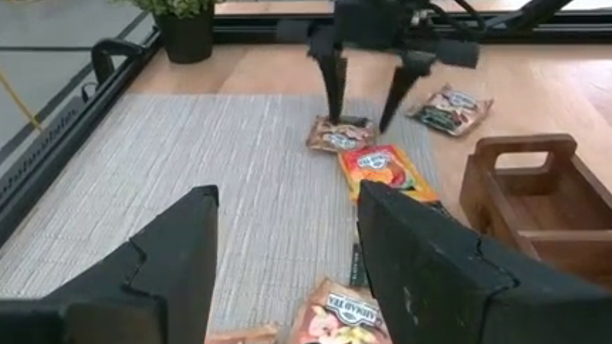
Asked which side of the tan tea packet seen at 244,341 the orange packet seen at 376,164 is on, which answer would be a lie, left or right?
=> left
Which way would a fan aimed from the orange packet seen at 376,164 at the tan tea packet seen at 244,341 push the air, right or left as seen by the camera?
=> left
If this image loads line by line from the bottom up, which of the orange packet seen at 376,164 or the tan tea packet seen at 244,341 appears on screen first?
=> the tan tea packet
